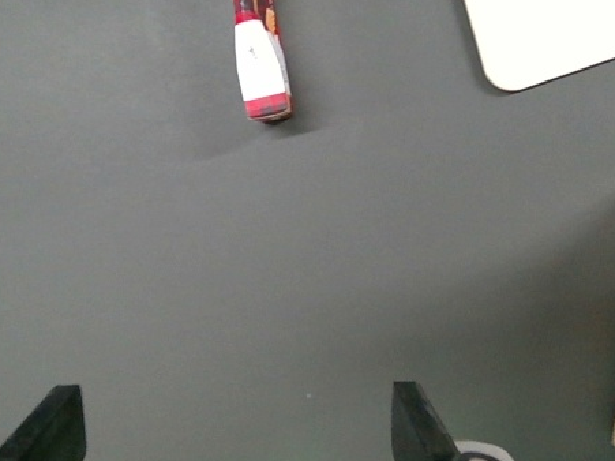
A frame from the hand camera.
### is the surface at <270, 30> nearer to camera compared to the surface at <251, 360>
Yes

### Judge whether the surface at <389, 213> lies more than 100 cm away from the camera.
No

### Estimate the real-world distance between the surface at <351, 353> and the surface at <270, 30>. Answer in a sentence.
I get 39.8 cm.

